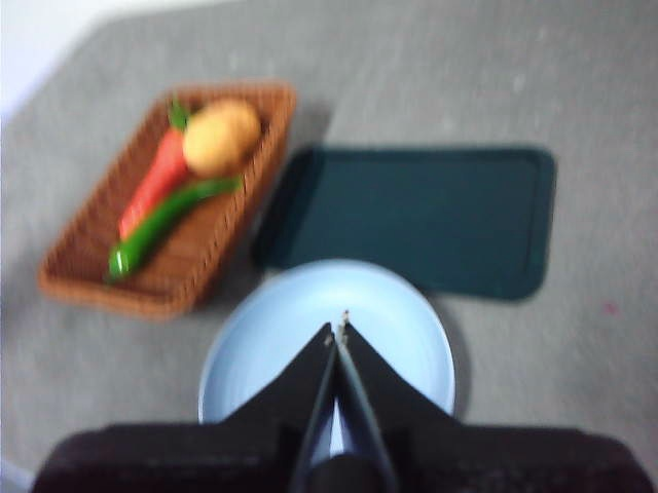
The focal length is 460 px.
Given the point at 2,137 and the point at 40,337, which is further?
the point at 2,137

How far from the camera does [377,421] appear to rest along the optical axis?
8.0 cm

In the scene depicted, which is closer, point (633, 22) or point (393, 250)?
point (393, 250)

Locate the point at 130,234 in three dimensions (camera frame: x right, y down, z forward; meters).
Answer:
(-0.214, -0.011, 0.481)

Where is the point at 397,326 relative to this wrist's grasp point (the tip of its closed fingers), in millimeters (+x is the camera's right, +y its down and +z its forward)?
(48, 37, 257)

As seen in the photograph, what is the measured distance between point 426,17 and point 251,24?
0.284 metres

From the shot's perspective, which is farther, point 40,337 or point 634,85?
point 40,337

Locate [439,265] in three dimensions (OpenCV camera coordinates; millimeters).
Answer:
(87, 18, 395)

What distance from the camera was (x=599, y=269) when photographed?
1.177 feet

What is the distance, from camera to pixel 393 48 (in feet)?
1.918

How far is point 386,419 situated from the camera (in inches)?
3.16

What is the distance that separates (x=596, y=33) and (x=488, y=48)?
4.32 inches

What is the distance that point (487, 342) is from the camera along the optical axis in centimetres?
35.1

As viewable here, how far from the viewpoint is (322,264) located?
1.416 feet

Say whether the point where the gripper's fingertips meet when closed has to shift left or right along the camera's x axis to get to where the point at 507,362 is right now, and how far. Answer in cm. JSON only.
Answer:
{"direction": "right", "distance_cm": 12.3}

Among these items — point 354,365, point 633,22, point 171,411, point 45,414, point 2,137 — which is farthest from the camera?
point 2,137

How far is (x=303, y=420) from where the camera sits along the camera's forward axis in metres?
0.080

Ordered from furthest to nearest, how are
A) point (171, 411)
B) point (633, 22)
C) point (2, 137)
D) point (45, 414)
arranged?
point (2, 137)
point (633, 22)
point (45, 414)
point (171, 411)

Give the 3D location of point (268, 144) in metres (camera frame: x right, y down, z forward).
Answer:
(-0.067, -0.099, 0.454)

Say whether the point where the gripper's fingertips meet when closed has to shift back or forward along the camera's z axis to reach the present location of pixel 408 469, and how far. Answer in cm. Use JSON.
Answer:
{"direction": "back", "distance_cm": 6.5}

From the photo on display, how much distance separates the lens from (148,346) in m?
0.442

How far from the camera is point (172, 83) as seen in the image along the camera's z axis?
0.696 meters

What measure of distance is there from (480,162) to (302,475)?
40.8 centimetres

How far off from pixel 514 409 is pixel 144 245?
37.3cm

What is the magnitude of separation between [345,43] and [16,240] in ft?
1.630

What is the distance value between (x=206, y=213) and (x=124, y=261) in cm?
9.3

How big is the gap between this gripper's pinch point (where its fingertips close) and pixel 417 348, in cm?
25.4
